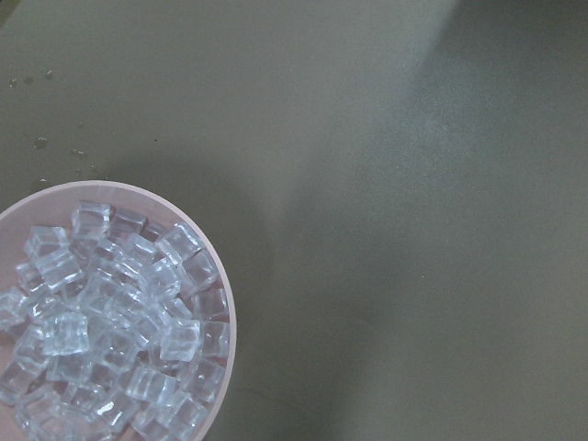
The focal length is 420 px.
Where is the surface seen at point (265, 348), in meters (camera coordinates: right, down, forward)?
(-0.025, 0.106, 0.348)

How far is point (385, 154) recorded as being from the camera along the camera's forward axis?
0.370m

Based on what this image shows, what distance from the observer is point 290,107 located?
0.386 meters

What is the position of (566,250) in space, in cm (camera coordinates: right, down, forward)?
(21.9, 2.5, 34.3)

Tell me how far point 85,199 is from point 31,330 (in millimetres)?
102

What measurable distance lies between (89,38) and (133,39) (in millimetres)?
46

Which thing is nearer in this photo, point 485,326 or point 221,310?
point 221,310

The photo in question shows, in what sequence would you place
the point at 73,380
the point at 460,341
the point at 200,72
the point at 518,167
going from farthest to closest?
the point at 200,72 > the point at 518,167 > the point at 460,341 > the point at 73,380

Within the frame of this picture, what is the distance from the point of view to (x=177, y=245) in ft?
0.966

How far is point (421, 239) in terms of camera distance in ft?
1.160

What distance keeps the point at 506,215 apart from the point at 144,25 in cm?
37.7

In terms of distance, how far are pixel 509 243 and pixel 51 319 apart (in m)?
0.354

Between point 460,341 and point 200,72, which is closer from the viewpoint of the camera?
point 460,341

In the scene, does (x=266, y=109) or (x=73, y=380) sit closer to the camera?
(x=73, y=380)

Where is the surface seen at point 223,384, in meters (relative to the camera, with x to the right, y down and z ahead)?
(-0.043, 0.100, 0.257)

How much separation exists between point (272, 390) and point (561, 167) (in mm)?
302

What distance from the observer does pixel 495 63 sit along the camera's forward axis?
378mm

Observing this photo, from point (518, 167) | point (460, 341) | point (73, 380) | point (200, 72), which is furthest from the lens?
point (200, 72)

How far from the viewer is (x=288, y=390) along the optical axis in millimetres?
340

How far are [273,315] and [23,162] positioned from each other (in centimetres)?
27.6

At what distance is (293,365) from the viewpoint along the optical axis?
343 mm

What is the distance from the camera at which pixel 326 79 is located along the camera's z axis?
1.273 ft

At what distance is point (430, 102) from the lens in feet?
1.233
